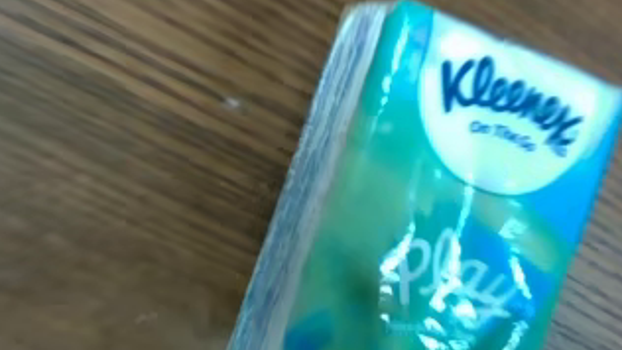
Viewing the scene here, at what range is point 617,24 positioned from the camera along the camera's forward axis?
5.73 inches

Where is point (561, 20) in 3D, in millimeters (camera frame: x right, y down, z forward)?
(53, -33, 141)

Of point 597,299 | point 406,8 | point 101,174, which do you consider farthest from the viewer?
point 597,299

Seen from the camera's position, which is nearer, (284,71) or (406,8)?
(406,8)

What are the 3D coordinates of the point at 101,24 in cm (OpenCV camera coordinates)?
(-3.9, -2.8, 11.3)

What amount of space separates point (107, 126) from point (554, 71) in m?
0.079

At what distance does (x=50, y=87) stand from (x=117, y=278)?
0.039m

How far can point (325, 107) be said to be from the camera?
11.9 centimetres

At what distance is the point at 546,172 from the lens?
0.108 meters

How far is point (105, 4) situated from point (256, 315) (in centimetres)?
6.5

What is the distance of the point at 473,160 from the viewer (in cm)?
10.4

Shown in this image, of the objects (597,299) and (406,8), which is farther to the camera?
(597,299)

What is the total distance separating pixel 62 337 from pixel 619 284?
128mm

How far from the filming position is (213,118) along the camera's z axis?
0.123 m

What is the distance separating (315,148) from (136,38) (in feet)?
0.128

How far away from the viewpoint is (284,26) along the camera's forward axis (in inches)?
4.87

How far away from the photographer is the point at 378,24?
103 mm

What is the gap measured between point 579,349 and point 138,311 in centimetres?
10.5

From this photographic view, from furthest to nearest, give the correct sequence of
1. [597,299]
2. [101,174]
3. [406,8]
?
[597,299]
[101,174]
[406,8]

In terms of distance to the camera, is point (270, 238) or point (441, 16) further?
point (270, 238)

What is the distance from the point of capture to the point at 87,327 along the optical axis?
0.406ft

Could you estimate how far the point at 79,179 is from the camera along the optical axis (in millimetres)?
118

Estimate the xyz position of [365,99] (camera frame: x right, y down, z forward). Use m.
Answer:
(0.008, -0.012, 0.102)
